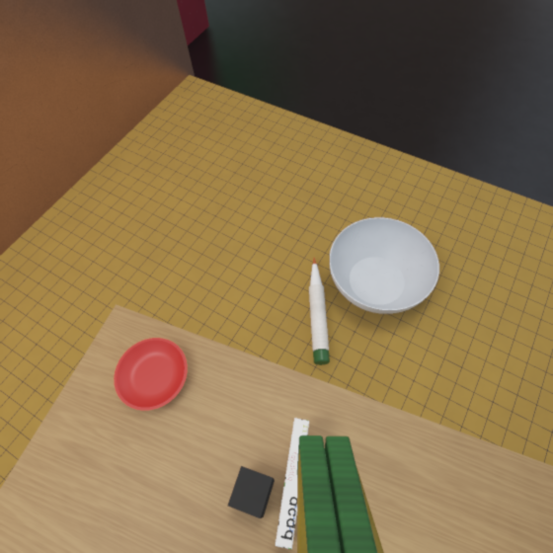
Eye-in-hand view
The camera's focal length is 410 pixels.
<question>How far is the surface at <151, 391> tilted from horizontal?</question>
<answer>0 degrees</answer>
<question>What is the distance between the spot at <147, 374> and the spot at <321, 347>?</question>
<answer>20 centimetres</answer>
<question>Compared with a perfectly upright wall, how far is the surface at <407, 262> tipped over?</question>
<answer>44 degrees</answer>
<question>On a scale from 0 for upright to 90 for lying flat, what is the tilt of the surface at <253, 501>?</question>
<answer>90 degrees</answer>
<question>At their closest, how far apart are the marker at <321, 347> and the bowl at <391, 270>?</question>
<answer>2 centimetres</answer>
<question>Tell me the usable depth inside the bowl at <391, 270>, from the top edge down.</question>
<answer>5 centimetres</answer>
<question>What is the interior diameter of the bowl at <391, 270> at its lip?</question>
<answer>12 centimetres</answer>
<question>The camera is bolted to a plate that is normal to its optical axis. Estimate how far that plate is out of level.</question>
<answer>29 degrees</answer>
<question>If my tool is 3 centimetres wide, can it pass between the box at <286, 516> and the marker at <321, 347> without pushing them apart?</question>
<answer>Yep</answer>
